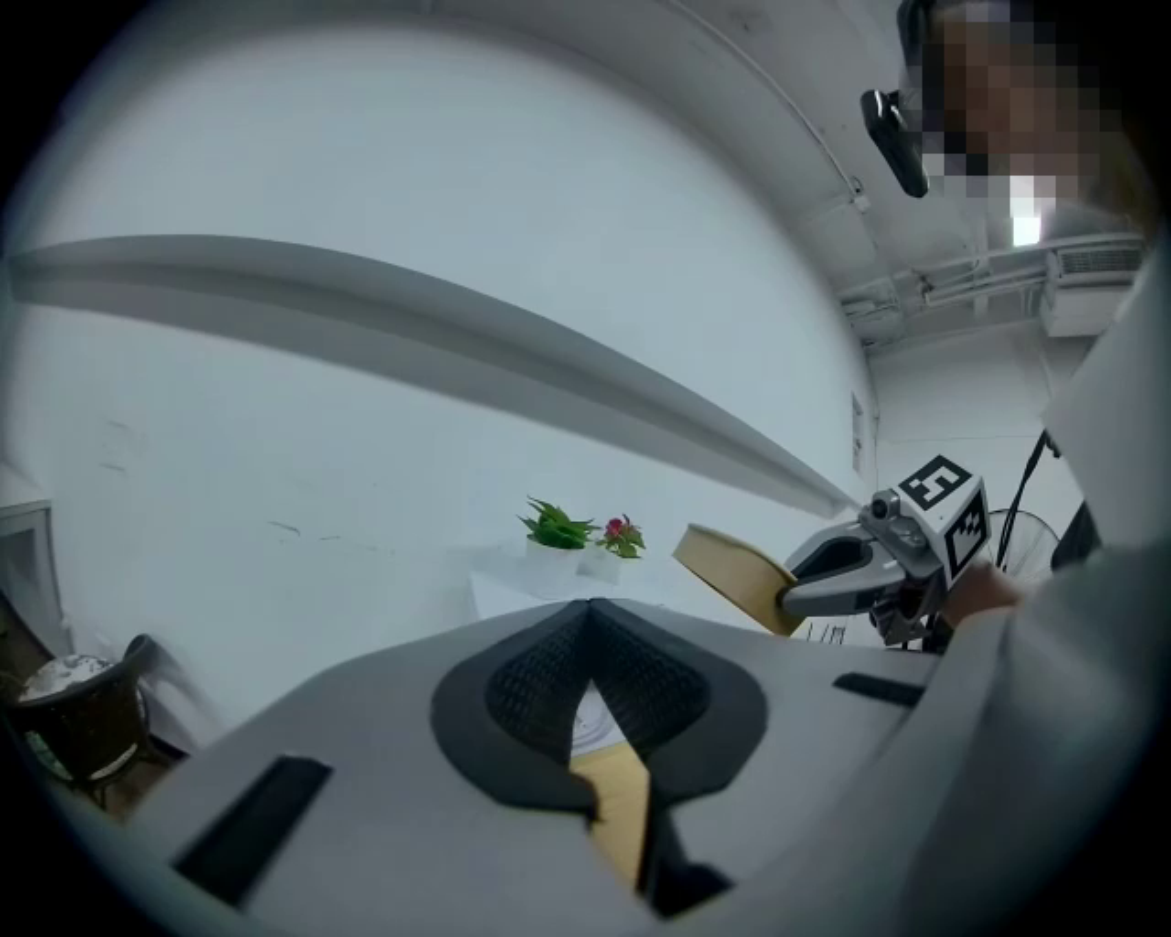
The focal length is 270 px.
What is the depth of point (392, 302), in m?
0.465
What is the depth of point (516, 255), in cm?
44.4
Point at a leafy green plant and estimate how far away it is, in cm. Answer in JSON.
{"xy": [619, 538], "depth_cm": 62.8}
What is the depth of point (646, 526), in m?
0.786
